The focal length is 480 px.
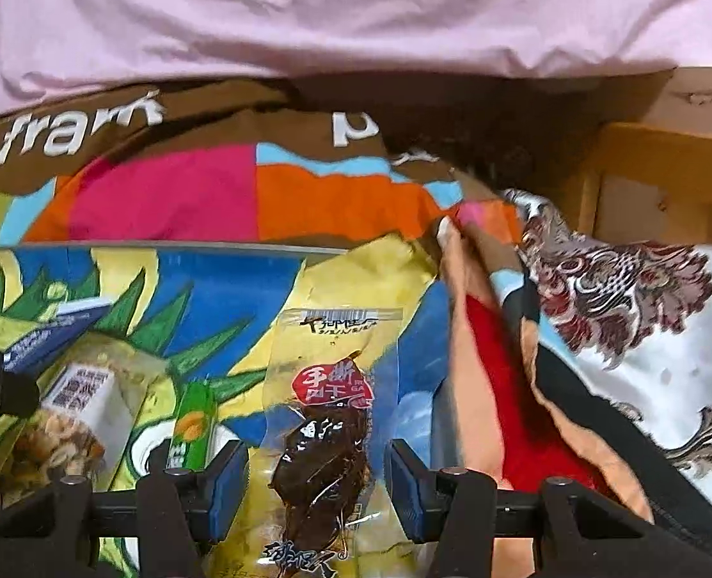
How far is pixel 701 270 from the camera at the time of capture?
0.214 meters

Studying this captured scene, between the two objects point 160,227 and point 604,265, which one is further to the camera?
point 160,227

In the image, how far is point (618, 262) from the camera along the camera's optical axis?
277mm

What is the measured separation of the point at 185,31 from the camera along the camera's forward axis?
0.439 m

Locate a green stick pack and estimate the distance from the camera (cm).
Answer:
[192,426], 19.1 cm

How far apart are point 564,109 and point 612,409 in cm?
43.2

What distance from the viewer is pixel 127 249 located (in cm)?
29.6

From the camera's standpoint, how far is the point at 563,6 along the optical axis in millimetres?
371

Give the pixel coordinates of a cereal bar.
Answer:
[80, 414]

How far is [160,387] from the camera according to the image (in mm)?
228

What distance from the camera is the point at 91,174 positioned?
340 mm

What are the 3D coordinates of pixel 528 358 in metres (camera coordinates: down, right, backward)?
(0.031, 0.082, -0.215)

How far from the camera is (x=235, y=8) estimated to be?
0.433 meters

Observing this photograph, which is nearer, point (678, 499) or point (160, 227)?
point (678, 499)

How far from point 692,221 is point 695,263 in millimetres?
128

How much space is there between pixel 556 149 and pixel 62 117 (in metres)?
0.542

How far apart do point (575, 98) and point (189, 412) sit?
51.1cm

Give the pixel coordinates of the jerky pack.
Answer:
[324, 445]

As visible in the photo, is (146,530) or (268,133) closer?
(146,530)

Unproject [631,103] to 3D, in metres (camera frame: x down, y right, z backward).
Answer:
(-0.192, 0.279, -0.399)
